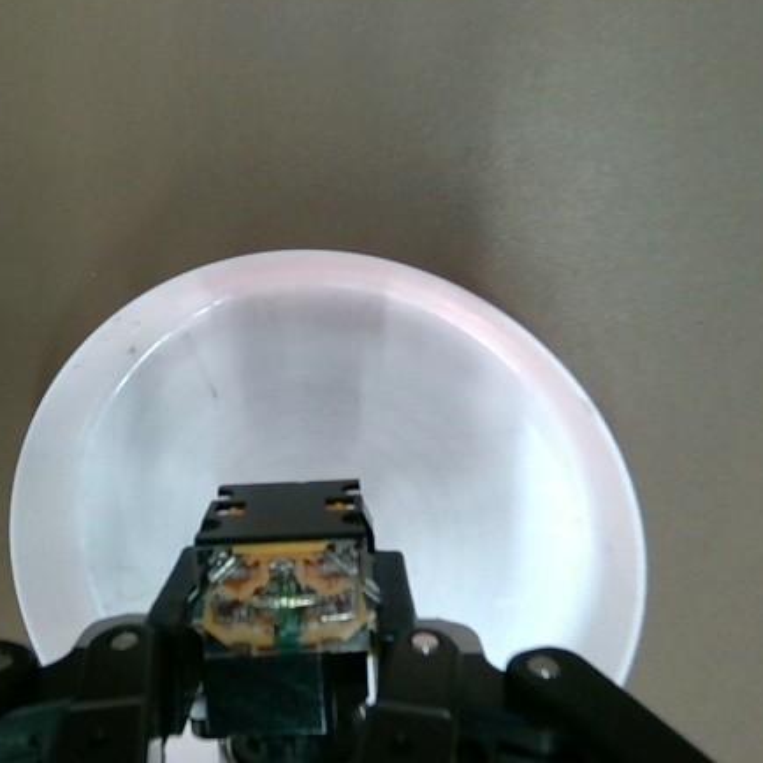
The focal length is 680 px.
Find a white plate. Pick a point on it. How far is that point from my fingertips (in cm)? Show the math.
Where the fingertips would meet: at (297, 591), depth ≈ 16.4 cm
White plate: at (289, 366), depth ≈ 20.3 cm
Forward = object depth − fingertip depth = 20.3 − 16.4 = 3.9 cm
Right of the fingertips ≈ -0.5 cm
Down from the fingertips ≈ -5.3 cm
Straight-line distance = √(forward² + right² + down²) = √(3.9² + (-0.5)² + (-5.3)²) = 6.6 cm
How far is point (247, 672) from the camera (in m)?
0.127
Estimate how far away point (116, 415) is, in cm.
21.1
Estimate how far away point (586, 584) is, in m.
0.199
